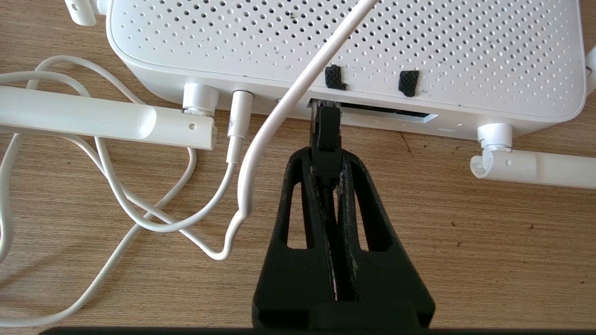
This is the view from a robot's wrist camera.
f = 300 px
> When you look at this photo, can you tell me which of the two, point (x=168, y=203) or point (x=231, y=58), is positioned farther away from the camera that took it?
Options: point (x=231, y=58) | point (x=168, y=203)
point (x=168, y=203)
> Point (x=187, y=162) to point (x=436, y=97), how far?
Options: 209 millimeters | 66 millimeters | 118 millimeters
118 millimeters
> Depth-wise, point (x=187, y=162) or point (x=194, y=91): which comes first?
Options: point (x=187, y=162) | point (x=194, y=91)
point (x=194, y=91)
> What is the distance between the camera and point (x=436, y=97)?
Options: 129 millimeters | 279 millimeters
129 millimeters
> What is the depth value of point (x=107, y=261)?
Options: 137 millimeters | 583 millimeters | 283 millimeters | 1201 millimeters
137 millimeters
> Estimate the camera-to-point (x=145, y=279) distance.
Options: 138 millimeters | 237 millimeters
138 millimeters
